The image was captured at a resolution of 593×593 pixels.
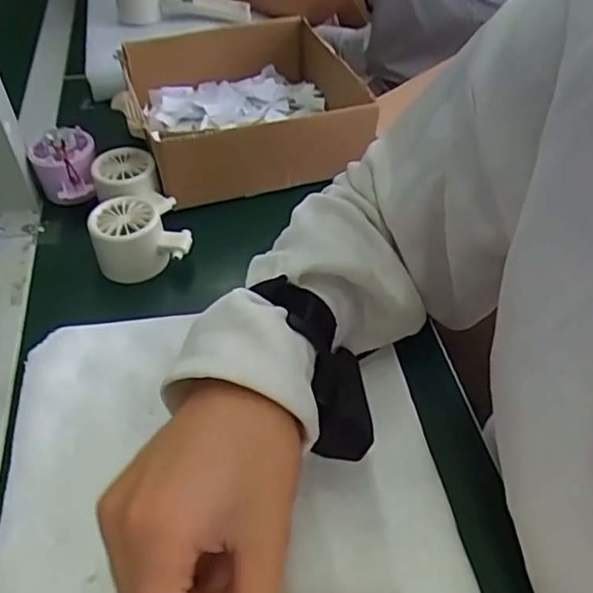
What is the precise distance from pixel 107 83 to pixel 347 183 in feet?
1.361

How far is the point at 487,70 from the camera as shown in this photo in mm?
262

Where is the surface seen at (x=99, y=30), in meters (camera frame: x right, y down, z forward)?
(-0.219, -0.295, 0.660)

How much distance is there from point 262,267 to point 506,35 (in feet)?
0.539

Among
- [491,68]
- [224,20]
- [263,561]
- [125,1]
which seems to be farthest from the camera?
[224,20]

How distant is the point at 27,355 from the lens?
0.407 m

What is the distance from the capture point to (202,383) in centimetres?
25.5

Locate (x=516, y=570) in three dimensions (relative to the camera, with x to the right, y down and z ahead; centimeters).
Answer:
(13.9, 17.3, 37.3)

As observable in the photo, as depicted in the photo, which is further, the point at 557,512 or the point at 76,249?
the point at 76,249

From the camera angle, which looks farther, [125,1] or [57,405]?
[125,1]

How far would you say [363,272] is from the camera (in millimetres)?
337

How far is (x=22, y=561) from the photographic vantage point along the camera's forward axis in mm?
313

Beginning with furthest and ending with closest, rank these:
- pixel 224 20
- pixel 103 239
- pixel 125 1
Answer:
pixel 224 20
pixel 125 1
pixel 103 239

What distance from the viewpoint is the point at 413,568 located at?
31.2cm

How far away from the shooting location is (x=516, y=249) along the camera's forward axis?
0.813ft

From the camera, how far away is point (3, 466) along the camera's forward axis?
14.33 inches

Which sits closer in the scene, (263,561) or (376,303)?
(263,561)

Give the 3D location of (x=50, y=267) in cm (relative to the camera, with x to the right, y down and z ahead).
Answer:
(-20.6, -2.4, 49.2)

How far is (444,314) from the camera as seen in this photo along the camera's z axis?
399 millimetres

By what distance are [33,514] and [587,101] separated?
13.39 inches

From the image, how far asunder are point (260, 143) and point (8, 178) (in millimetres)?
214

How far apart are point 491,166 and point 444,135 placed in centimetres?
4.8

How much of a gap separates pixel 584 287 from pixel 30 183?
0.446 metres
